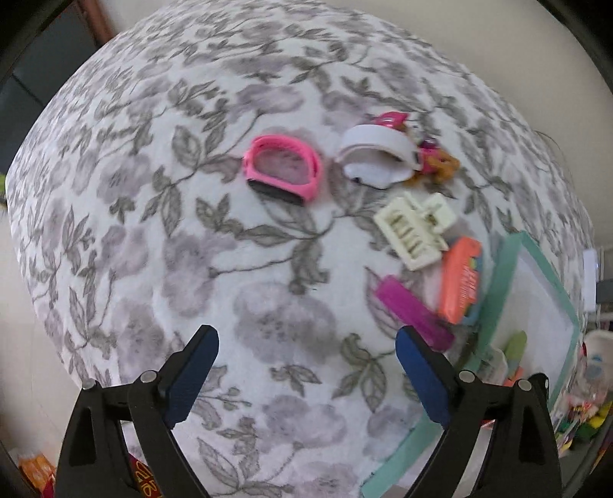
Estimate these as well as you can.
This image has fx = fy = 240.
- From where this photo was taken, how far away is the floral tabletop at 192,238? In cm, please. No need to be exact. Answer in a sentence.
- The distance from the camera to the floral tabletop at 192,238 is 16 cm.
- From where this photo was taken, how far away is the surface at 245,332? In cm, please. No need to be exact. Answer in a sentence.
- The distance from the camera to the surface at 245,332 is 16 cm.
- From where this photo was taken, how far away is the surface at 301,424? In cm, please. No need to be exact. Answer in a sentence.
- The distance from the camera to the surface at 301,424 is 15 cm.
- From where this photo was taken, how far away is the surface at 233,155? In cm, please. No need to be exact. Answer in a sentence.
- The distance from the camera to the surface at 233,155 is 17 cm.
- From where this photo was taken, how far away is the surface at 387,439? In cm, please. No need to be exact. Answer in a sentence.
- The distance from the camera to the surface at 387,439 is 15 cm.
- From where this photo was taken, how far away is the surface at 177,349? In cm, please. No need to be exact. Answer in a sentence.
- The distance from the camera to the surface at 177,349 is 15 cm.
